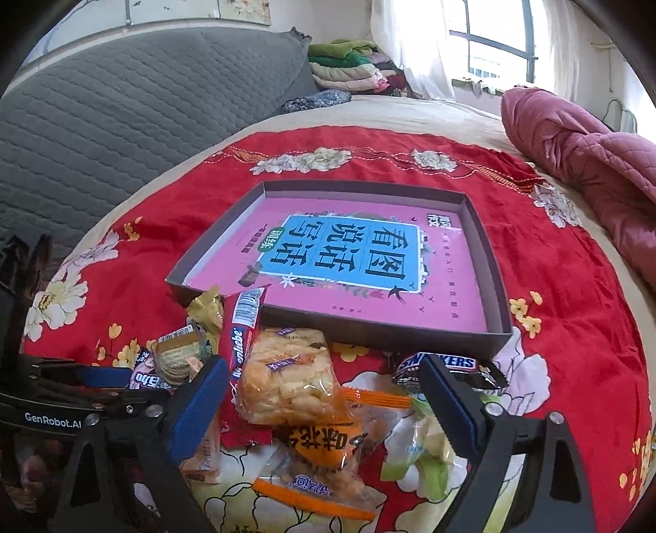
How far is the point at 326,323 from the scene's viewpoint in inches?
6.77

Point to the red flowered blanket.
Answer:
(574, 263)

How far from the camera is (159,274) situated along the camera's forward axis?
263mm

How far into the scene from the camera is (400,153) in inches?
17.62

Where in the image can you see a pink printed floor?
(451, 280)

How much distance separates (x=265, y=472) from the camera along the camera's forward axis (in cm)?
11.6

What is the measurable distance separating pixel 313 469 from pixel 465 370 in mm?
110

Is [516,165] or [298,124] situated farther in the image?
[298,124]

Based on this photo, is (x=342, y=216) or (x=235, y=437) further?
(x=342, y=216)

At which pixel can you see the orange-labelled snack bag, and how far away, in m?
(324,445), 0.110 m

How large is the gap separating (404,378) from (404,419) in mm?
30

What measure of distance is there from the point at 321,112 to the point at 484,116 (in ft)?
2.938

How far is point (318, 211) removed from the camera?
12.88 inches

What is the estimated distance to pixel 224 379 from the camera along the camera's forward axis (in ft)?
0.332

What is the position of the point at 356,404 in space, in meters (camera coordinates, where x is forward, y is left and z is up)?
(0.142, -0.019, -0.072)

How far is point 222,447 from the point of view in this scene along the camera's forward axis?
13.3 cm

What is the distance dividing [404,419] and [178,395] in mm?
133

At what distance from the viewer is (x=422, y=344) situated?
0.161 m

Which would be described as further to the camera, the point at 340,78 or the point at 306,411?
the point at 340,78

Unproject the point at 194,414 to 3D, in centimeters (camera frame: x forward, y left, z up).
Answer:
(7.1, 4.5, -4.4)
